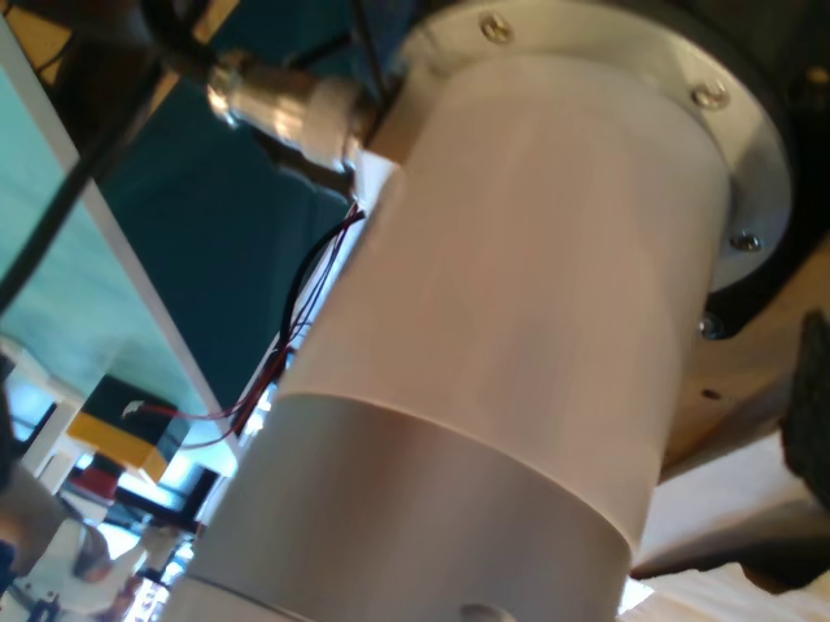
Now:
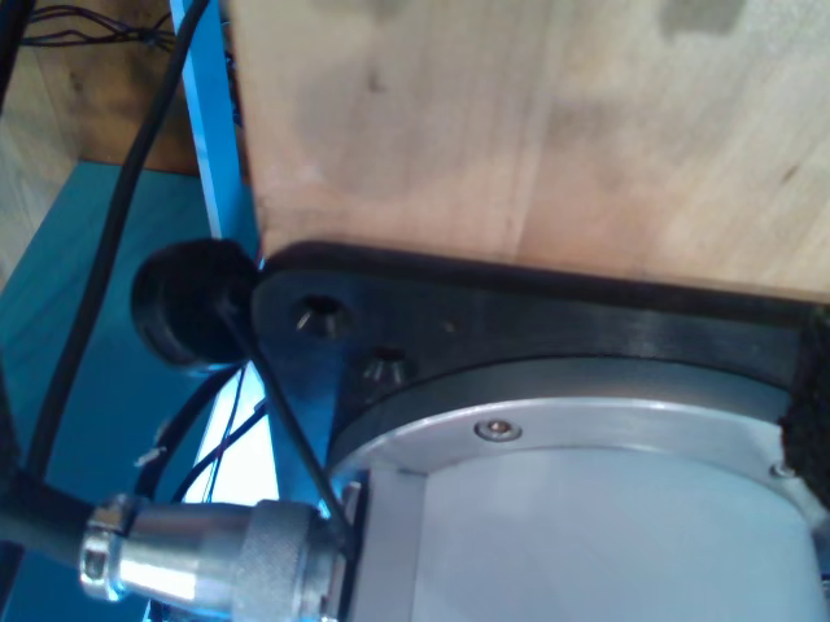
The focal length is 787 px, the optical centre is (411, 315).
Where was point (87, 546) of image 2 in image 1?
[218, 73]
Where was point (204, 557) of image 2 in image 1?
[287, 100]
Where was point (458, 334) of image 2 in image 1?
out of view
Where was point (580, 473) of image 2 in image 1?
[548, 71]
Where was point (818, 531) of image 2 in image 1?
[735, 177]
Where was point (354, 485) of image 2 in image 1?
[396, 73]
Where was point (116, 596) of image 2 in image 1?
[232, 122]
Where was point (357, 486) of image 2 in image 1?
[397, 74]
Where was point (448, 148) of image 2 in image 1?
out of view
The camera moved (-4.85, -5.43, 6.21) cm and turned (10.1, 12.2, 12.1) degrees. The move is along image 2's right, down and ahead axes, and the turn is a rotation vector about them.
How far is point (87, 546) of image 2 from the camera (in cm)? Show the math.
Match in image 1: (218, 73)
Lens distortion: small
Without the rotation = (218, 73) rotated by (-10.1, -12.2, -12.1) degrees = (3, 270)
Disparity in y = 270 - 546 = -276 px
Pixels from centre = 270 - 315 = -45 px
Depth = (focal length * move down - pixels from centre * move ahead) / disparity = (787 * (-5.43) - (-45) * 6.21) / (-276) = (-4273.41 - (-279.45)) / (-276) = -3993.96 / (-276) = 14.5 cm
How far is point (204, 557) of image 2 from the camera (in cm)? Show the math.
Match in image 1: (287, 100)
Lens distortion: small
Without the rotation = (287, 100) rotated by (-10.1, -12.2, -12.1) degrees = (84, 284)
Disparity in y = 284 - 557 = -273 px
Pixels from centre = 284 - 315 = -31 px
Depth = (focal length * move down - pixels from centre * move ahead) / disparity = (787 * (-5.43) - (-31) * 6.21) / (-273) = (-4273.41 - (-192.51)) / (-273) = -4080.9 / (-273) = 14.9 cm
